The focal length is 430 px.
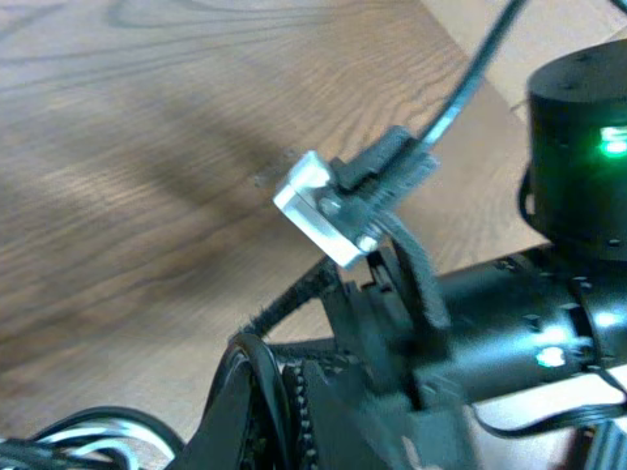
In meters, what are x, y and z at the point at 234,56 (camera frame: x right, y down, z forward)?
(-0.089, -0.199, 0.466)

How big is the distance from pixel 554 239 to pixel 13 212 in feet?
1.084

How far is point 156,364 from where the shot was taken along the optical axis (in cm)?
29.7

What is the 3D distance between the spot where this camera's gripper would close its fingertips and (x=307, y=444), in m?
0.032

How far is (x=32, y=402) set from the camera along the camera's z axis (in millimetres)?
250

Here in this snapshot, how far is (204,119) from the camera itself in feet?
1.343

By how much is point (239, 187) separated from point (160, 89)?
0.403ft

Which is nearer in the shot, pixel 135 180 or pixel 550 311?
pixel 550 311

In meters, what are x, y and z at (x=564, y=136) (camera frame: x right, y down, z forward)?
(0.081, -0.032, 0.143)

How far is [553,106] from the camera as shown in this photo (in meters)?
0.143

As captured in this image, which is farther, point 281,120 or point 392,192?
point 281,120

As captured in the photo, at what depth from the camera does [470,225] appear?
55.6cm

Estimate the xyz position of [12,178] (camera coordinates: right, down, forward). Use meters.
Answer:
(-0.225, -0.042, 0.297)

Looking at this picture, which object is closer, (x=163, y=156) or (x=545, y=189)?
(x=545, y=189)

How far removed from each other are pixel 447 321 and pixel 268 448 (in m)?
0.110

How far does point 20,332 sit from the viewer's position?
261mm

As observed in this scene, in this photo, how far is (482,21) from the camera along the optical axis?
0.719 m

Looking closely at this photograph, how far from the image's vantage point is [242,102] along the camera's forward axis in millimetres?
443

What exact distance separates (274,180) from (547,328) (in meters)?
0.297

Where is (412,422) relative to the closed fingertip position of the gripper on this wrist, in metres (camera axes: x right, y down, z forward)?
(0.045, 0.035, 0.064)

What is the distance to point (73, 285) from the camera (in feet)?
0.951

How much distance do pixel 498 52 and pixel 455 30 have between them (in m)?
0.083

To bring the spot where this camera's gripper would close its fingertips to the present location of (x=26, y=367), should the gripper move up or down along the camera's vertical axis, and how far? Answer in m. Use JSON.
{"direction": "down", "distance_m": 0.051}

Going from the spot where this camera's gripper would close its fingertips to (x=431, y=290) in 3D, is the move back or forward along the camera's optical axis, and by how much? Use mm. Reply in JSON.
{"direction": "forward", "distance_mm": 73}

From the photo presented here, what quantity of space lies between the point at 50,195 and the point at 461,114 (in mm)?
572

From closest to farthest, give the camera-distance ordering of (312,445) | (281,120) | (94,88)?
1. (312,445)
2. (94,88)
3. (281,120)

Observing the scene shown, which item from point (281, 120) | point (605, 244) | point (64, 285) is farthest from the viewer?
point (281, 120)
